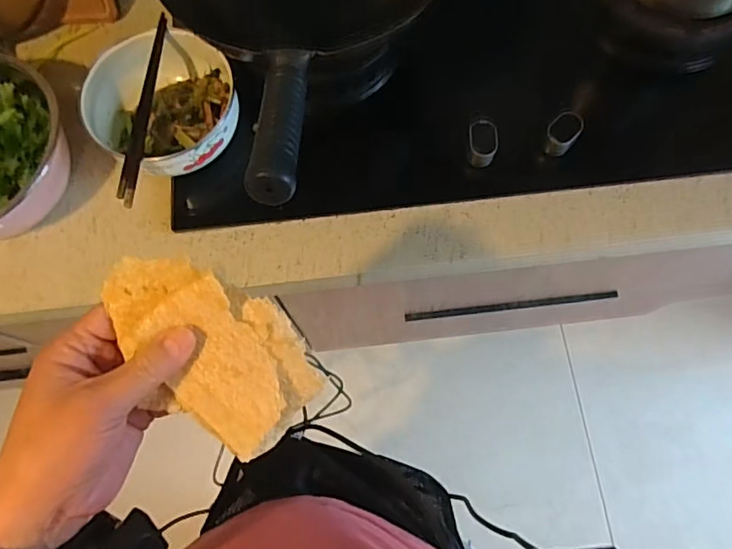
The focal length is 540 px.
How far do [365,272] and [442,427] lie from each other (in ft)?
2.674

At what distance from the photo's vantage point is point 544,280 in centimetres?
91.1

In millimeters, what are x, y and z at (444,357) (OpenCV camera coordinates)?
(193, 202, 1348)

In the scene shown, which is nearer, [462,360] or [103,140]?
[103,140]

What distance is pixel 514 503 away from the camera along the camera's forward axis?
1.284m

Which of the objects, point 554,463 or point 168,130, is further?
point 554,463

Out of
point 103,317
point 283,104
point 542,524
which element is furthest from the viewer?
point 542,524

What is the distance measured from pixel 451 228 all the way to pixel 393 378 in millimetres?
790

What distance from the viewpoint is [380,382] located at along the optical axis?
1373 millimetres

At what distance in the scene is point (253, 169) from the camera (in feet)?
1.343

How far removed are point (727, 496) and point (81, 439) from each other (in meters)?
1.440

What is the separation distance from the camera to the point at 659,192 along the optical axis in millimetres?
660

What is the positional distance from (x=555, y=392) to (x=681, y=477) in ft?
1.069

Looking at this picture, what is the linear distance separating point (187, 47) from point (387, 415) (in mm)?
981

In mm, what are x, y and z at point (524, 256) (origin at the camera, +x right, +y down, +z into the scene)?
(188, -22, 649)

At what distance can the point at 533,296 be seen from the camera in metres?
0.950

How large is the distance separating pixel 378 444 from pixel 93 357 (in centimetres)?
114.7

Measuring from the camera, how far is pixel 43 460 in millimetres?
261

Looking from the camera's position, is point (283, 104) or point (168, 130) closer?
point (283, 104)

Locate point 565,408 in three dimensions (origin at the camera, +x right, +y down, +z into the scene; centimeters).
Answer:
(48.2, 32.4, 133.3)

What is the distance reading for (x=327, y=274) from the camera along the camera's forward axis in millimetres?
637

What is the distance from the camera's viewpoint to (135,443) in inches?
12.34

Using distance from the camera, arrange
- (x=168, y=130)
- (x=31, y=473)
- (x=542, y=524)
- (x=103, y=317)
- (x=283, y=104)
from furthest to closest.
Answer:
(x=542, y=524)
(x=168, y=130)
(x=283, y=104)
(x=103, y=317)
(x=31, y=473)
